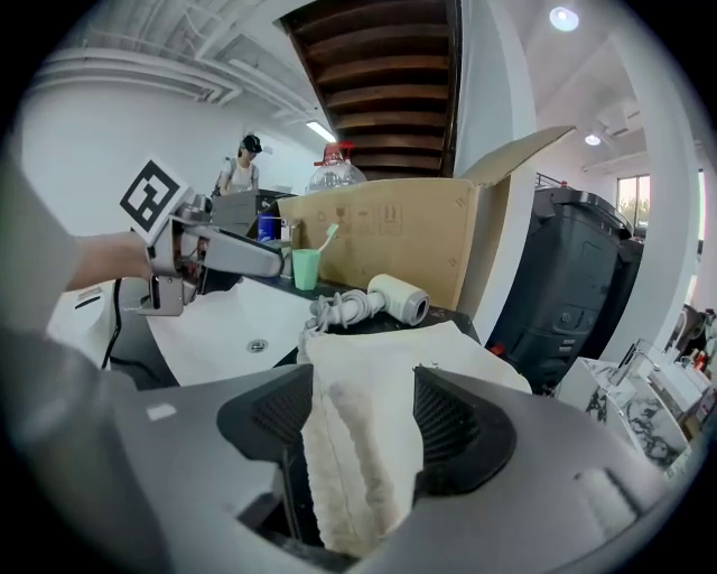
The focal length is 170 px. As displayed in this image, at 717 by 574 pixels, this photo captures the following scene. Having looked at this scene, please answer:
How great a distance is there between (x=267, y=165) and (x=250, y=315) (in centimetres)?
300.1

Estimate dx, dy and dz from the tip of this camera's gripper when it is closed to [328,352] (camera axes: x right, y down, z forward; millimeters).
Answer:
(-29, 25, 74)

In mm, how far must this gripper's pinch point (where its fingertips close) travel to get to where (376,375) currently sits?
73

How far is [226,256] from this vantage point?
0.448 ft

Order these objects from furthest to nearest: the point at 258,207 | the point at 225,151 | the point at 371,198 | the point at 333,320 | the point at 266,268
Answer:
the point at 225,151, the point at 258,207, the point at 371,198, the point at 333,320, the point at 266,268

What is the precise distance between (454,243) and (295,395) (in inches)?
14.01

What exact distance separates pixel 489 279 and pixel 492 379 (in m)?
0.45

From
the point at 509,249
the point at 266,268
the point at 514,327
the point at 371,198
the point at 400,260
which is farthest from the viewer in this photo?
the point at 514,327

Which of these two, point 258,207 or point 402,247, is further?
point 258,207

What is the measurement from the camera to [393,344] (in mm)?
221

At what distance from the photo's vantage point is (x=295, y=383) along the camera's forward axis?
74 millimetres

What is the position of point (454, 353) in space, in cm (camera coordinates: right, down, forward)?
(13.5, 10.2, 21.6)

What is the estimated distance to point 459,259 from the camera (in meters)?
0.32

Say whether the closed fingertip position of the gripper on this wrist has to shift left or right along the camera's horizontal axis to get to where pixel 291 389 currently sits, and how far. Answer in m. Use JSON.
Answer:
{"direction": "left", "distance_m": 0.026}

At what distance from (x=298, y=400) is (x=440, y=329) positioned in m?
0.27

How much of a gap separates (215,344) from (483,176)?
0.62 m

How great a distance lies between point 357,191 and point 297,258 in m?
0.21

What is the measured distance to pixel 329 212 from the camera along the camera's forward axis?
397 mm

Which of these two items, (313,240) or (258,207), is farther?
(258,207)

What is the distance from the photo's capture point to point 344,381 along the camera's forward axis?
0.15 m

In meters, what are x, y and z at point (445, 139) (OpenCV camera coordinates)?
(0.859, -1.464, 1.299)

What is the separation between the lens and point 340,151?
52.5cm

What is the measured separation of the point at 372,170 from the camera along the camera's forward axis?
82.41 inches

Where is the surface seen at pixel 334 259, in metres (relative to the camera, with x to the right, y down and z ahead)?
(-0.072, -0.066, 0.454)

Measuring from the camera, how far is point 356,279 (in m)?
0.45

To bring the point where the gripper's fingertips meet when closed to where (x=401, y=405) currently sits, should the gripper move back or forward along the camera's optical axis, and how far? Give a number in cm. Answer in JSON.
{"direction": "forward", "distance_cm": 2.8}

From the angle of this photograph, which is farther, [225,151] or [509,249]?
[225,151]
